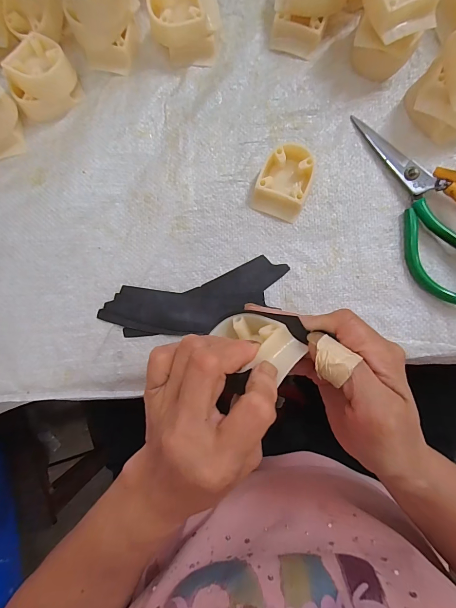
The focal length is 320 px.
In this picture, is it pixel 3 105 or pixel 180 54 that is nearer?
pixel 3 105

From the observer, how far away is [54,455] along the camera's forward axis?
988 millimetres

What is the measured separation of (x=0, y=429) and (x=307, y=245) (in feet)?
1.717

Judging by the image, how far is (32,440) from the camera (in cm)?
57.6

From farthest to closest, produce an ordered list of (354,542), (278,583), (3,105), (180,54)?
(180,54)
(3,105)
(354,542)
(278,583)

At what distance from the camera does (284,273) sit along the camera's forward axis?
0.290m

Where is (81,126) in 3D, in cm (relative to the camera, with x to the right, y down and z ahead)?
(-14.3, -17.2, 30.6)

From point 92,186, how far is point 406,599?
373 millimetres

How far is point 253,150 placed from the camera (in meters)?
0.298

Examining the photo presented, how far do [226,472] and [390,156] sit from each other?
0.293m

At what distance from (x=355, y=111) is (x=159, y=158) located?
188 mm

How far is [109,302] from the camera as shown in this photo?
11.53 inches

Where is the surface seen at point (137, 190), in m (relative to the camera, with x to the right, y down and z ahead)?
(-0.086, -0.109, 0.301)

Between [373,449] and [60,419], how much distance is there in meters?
1.079

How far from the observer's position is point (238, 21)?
0.309 m

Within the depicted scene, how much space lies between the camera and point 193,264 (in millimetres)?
295

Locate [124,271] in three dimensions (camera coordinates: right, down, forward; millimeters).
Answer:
(-97, -31, 296)

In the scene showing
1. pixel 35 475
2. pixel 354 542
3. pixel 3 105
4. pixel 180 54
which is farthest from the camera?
pixel 35 475

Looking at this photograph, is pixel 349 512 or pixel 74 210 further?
pixel 74 210

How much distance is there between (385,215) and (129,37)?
29.3cm

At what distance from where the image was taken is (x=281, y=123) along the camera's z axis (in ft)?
0.983

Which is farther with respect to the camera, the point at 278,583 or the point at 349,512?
the point at 349,512

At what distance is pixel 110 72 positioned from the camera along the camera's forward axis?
1.028 ft
